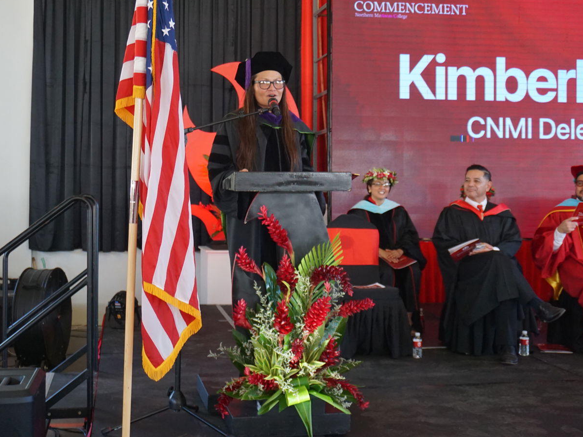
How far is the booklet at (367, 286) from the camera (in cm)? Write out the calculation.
Endpoints: (353, 286), (384, 285)
Actual size: about 21.0 cm
Apparent size = sqrt((384 - 353)^2 + (286 - 285)^2) = 31 px
Focal length: about 910 px
Depth = focal length * actual size / apparent size = 910 * 21.0 / 31 = 616.5 cm
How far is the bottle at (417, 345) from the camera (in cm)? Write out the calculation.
Endpoints: (416, 331), (417, 358)
Actual size: about 17.5 cm
Apparent size = sqrt((417 - 416)^2 + (358 - 331)^2) = 27 px
Depth = focal length * actual size / apparent size = 910 * 17.5 / 27 = 589.8 cm
